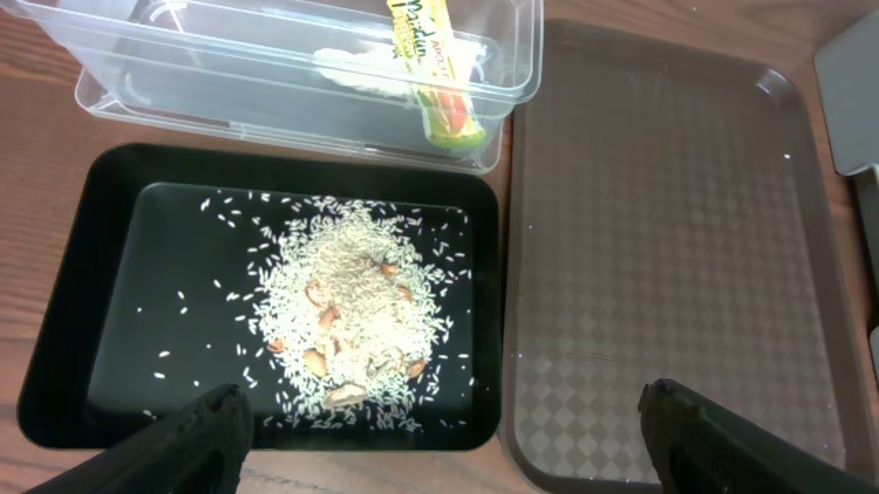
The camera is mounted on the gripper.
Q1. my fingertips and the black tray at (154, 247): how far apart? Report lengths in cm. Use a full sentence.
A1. Distance from the claw tips to the black tray at (154, 247) is estimated at 29.5 centimeters.

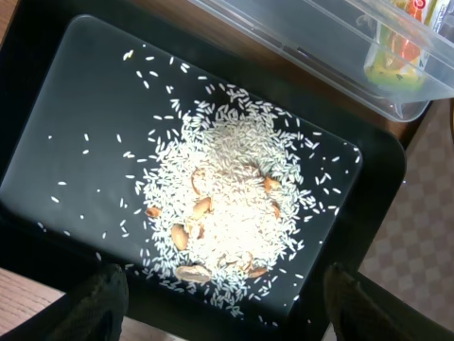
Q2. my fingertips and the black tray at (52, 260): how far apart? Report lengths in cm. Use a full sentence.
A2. Distance from the claw tips to the black tray at (52, 260) is estimated at 18.0 centimeters.

